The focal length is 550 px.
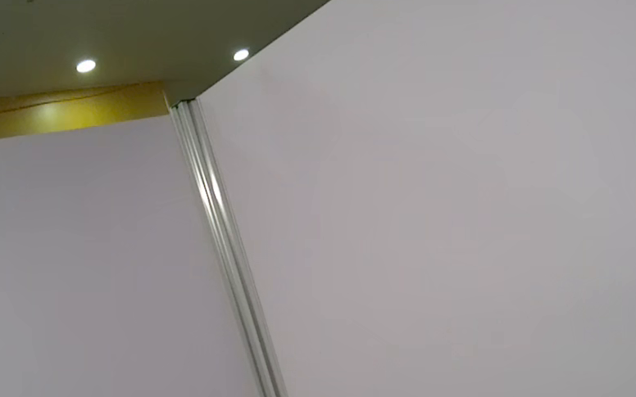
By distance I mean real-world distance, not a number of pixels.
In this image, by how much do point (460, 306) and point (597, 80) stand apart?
251mm

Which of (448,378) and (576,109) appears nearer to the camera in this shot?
(576,109)

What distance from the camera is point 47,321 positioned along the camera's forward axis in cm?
64.1

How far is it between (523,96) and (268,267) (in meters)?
0.418

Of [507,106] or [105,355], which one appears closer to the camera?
[507,106]

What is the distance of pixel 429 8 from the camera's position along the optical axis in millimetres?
618

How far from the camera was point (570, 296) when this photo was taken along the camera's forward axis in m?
0.571

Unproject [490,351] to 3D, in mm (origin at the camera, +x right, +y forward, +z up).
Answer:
(193, 631, -166)

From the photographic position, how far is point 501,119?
0.589 meters

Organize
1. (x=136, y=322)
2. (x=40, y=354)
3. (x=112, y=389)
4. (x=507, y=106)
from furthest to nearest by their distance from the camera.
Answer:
(x=136, y=322), (x=112, y=389), (x=40, y=354), (x=507, y=106)

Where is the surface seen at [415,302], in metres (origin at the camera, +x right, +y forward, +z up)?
(0.117, 0.683, -0.124)

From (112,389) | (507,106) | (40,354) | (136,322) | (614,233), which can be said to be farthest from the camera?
(136,322)

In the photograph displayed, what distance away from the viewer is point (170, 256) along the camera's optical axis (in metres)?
0.795

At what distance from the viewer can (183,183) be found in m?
0.847

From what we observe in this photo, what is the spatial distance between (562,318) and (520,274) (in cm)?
5.7

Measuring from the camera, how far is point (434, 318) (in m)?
0.667

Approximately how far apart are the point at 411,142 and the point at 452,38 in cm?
10.7

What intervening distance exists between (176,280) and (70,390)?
0.215 m

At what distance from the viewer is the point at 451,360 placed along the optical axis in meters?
0.662

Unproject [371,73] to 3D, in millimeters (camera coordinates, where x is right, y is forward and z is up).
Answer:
(57, 671, 127)

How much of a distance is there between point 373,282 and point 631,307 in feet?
0.929

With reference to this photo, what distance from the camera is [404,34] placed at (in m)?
0.639

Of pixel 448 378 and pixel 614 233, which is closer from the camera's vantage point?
pixel 614 233
